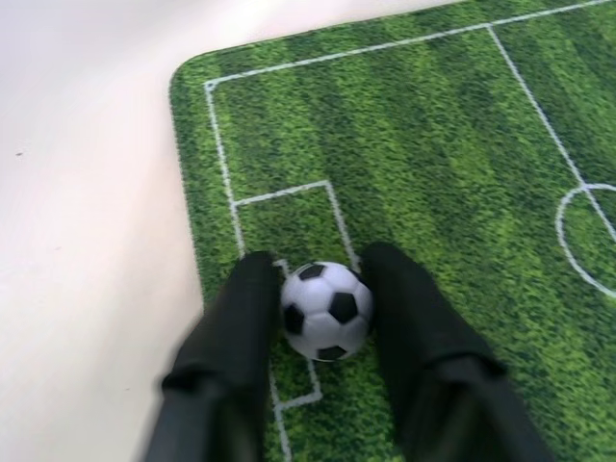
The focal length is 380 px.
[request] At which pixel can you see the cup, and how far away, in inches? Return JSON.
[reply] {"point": null, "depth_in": null}
[request] what depth is the soccer ball near [327, 309] at
(in inches) Return JSON.
[reply] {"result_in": 3.2}
[request] Are the camera and the point at [570, 200] less than 9 inches apart? Return JSON.
[reply] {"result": true}
[request] Where along the depth axis is the point at [322, 22], counting from the camera in inches? Return JSON.
[reply] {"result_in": 5.6}
